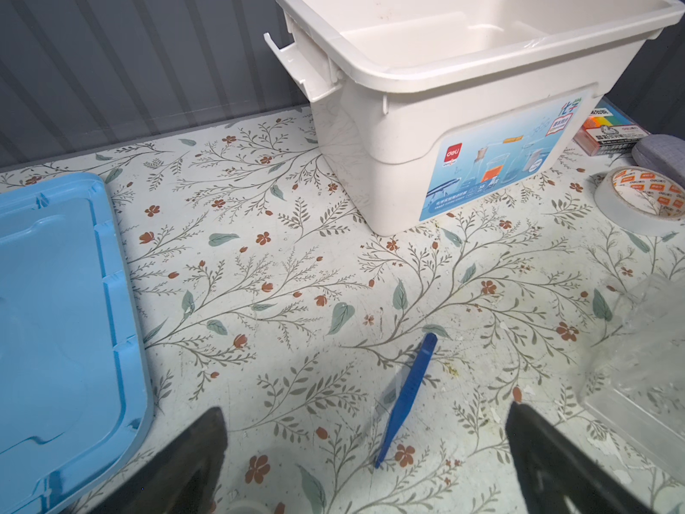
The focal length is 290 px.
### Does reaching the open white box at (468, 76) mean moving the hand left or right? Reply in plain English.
Right, I think.

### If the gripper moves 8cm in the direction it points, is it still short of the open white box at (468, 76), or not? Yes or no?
Yes.

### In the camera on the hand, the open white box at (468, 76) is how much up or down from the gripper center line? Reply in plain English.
Target offset 10.2cm up.

